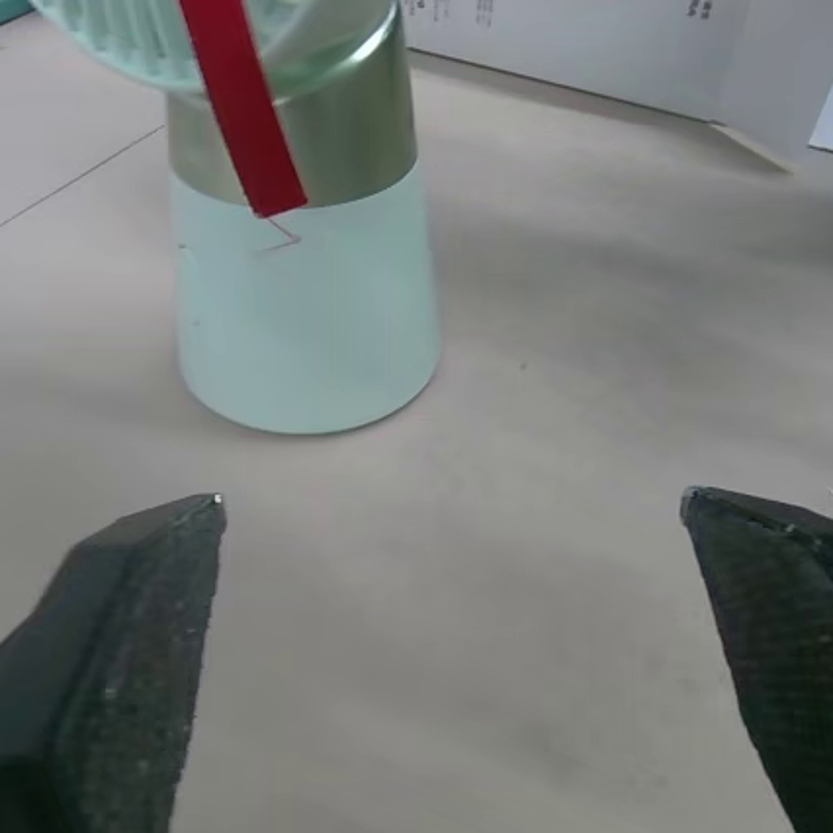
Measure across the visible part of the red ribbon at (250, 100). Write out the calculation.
Physical size ≈ 1.0 cm
Edge pixels: (214, 112), (270, 94)
Apparent size = √((270 − 214)² + (112 − 94)²) = 59 px
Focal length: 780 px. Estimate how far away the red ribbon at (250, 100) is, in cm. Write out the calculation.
Distance = focal length × physical size ÷ apparent size = 780 × 1.0 ÷ 59 = 13.2 cm
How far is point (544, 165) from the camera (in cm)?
34.4
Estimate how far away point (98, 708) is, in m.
0.06
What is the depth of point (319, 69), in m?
0.16
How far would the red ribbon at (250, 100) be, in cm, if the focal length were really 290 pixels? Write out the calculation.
Distance = focal length × physical size ÷ apparent size = 290 × 1.0 ÷ 59 = 4.9 cm
